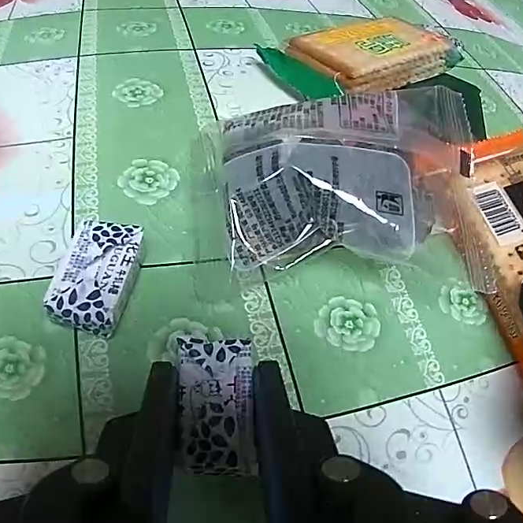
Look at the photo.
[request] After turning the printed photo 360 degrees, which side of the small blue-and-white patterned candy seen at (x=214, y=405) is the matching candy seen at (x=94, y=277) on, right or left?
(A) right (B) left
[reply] B
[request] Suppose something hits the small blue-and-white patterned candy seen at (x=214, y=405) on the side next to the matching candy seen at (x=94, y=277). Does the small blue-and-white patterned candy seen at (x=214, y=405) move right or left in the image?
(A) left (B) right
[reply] B
